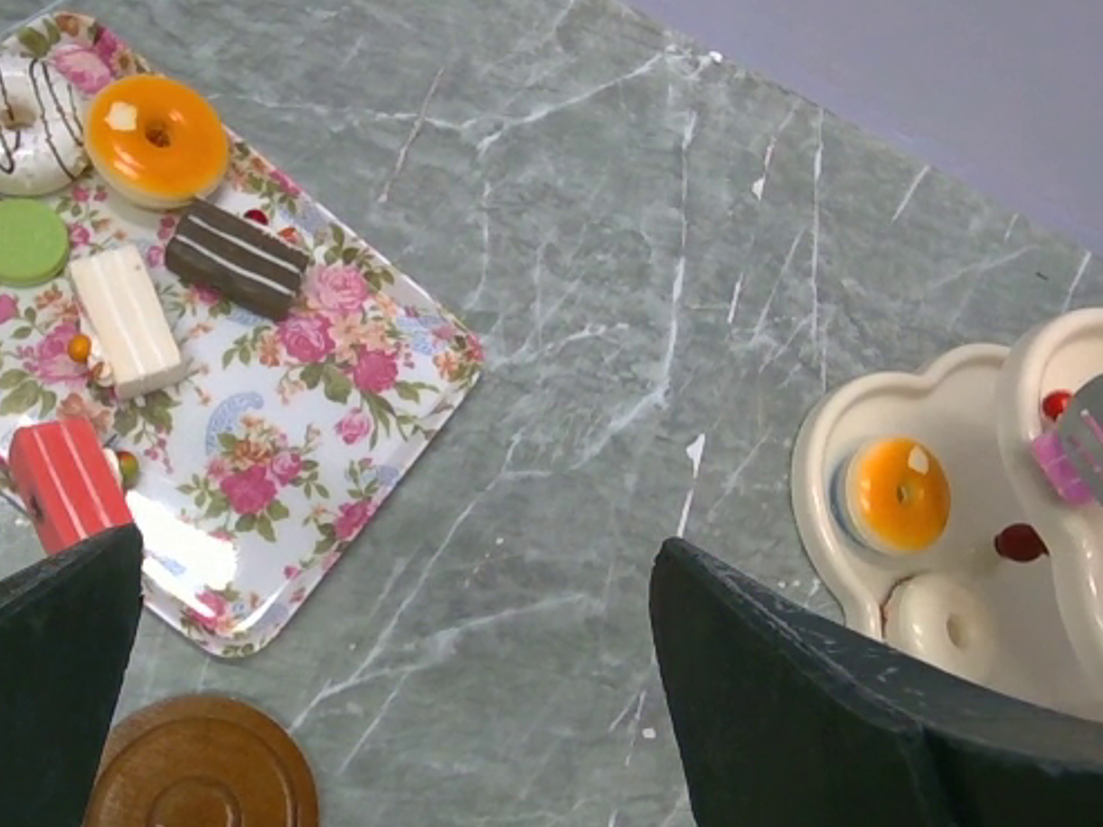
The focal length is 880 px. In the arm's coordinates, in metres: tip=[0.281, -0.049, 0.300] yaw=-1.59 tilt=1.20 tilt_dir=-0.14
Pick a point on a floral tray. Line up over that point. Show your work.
Floral tray: at (323, 387)
Going straight down, the gripper lands at: (233, 655)
Offset right in the picture ≈ 0.036 m
Offset up in the picture ≈ 0.137 m
Picture right, in the arm's axes = (cos(yaw), sin(yaw)) = (cos(-1.59), sin(-1.59)) = (-0.019, -1.000)
Picture up, in the arm's axes = (-sin(yaw), cos(yaw)) = (1.000, -0.019)
Move = offset right × picture right + offset up × picture up = 0.036 × (-0.019, -1.000) + 0.137 × (1.000, -0.019) = (0.136, -0.039) m
Goal = tip + move = (0.281, -0.049) + (0.136, -0.039) = (0.417, -0.088) m
Distance to move = √(0.136² + (-0.039)²) = 0.141 m
Already lined up (within 0.02 m)? 0.141 ≥ 0.02, so no
